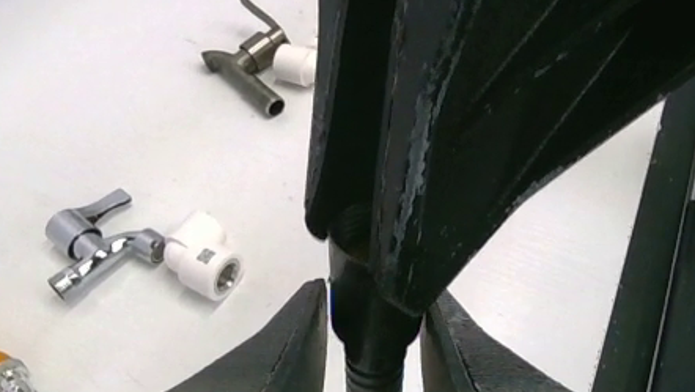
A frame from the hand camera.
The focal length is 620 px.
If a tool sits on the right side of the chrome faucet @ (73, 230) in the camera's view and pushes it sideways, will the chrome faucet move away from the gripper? yes
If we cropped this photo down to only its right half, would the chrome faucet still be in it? no
